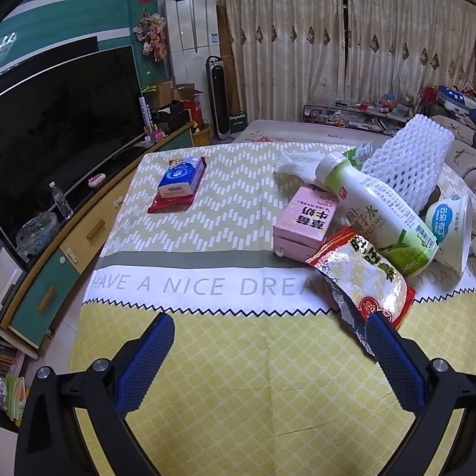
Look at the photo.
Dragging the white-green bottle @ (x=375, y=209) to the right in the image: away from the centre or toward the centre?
Away from the centre
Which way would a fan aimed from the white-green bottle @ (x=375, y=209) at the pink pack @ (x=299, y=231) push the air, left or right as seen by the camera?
Left
